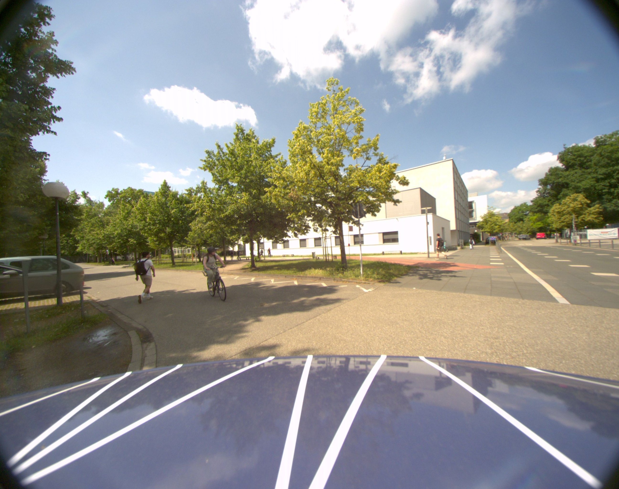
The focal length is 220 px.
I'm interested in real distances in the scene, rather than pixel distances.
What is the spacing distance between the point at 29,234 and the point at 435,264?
28.5 metres

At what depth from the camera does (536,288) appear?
6.57 meters

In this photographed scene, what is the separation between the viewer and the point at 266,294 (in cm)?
782

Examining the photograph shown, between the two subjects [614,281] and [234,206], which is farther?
[234,206]

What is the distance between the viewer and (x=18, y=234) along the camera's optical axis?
52.3 ft

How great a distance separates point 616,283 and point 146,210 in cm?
3116

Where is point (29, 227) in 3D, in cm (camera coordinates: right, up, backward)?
(-2164, 147, -1673)

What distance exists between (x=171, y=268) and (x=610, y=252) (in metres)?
36.7

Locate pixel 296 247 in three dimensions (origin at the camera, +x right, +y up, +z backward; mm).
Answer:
(-2552, -76, -38354)

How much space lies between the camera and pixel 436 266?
1222cm

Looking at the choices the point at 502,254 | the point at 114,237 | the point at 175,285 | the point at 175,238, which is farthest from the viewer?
the point at 114,237

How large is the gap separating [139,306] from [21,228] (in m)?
18.2

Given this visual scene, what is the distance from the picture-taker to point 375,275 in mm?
9637

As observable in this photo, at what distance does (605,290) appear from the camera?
613 centimetres

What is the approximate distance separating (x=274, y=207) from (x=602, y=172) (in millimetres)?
62610

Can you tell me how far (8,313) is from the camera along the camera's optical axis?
7.24 m

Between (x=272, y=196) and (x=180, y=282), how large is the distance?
7.97 m

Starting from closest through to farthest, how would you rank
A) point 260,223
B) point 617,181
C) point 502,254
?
point 260,223
point 502,254
point 617,181

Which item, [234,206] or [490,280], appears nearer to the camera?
[490,280]

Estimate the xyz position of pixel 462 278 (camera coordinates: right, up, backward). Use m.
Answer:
(5.94, -1.25, -8.52)

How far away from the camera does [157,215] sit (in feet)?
72.1

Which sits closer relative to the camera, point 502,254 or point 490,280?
point 490,280

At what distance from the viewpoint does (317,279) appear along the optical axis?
925 centimetres
